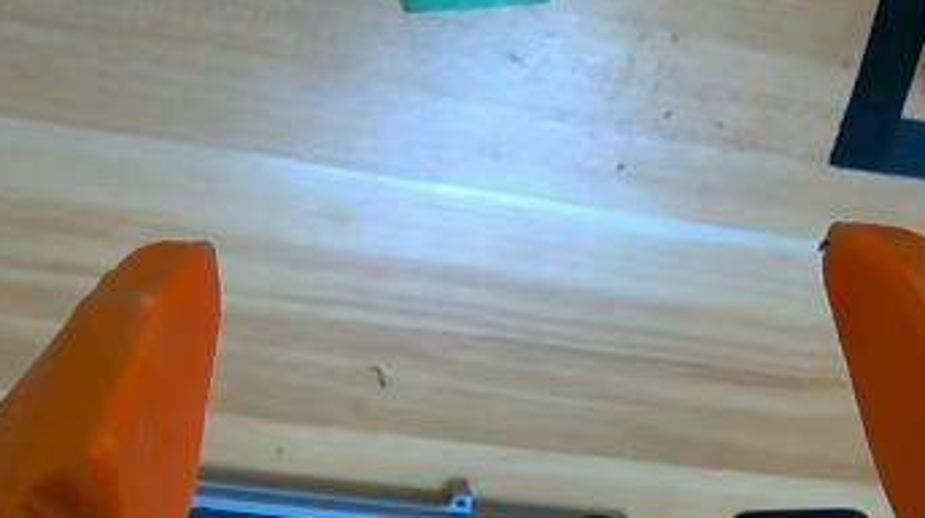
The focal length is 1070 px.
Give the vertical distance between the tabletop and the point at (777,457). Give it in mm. 0
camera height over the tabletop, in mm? 328
